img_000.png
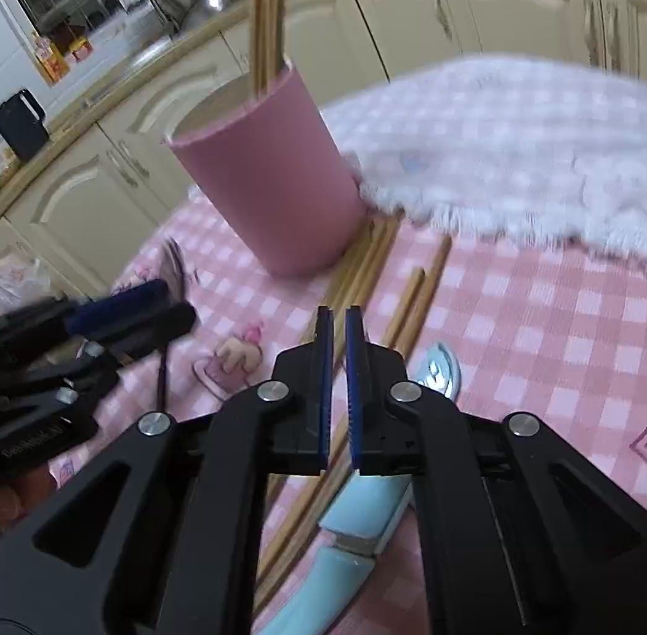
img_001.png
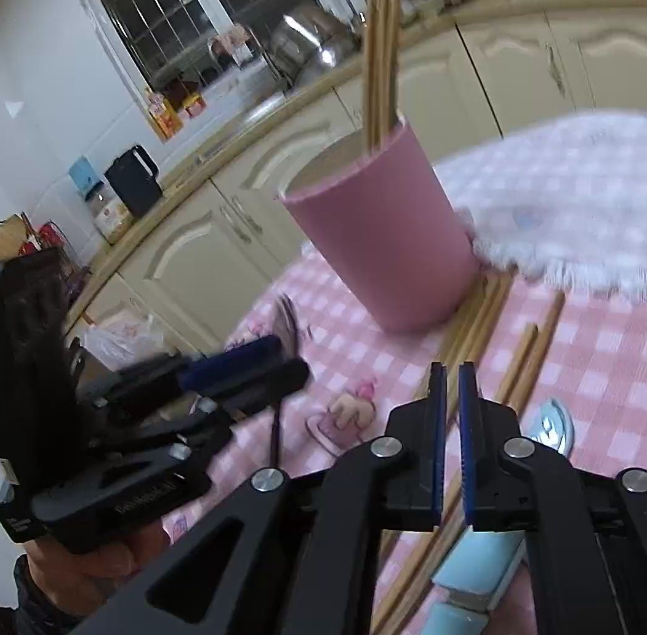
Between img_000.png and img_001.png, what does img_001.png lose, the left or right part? right
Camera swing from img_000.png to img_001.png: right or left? left
